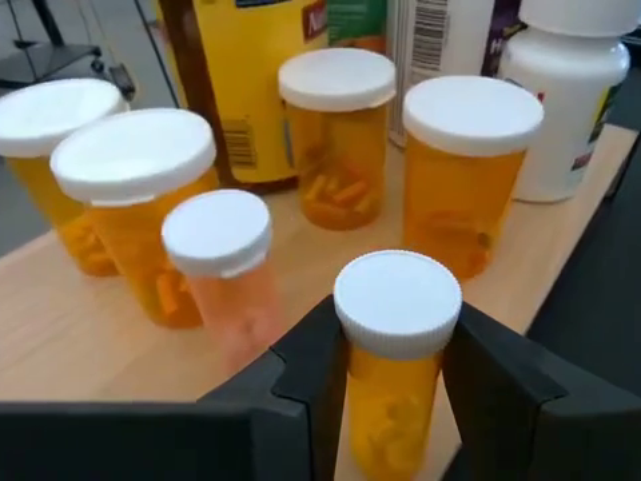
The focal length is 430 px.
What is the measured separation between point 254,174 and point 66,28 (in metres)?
3.450

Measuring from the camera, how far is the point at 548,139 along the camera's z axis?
0.607ft

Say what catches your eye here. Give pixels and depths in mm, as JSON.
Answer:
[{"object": "orange bottle", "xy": [389, 350], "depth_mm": 87}, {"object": "pale capped bottle", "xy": [229, 267], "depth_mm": 105}]

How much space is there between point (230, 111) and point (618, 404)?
177mm

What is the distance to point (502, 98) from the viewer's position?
144 millimetres

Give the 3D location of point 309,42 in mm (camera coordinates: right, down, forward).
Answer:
(-5, -84, 184)

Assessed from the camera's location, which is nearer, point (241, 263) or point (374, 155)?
point (241, 263)

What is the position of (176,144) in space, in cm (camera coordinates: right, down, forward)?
(-4.2, -2.8, 13.1)

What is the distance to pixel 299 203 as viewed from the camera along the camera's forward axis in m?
0.211

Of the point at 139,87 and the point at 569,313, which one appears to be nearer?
the point at 569,313

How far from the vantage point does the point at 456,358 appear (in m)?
0.088

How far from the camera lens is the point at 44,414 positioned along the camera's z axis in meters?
0.036

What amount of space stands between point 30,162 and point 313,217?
4.21 inches

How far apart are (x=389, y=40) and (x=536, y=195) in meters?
0.106

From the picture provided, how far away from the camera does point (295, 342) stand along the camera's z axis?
0.078m

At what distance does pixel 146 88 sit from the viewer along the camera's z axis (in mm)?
2418

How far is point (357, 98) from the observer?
0.156m

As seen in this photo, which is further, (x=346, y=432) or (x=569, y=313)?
(x=569, y=313)
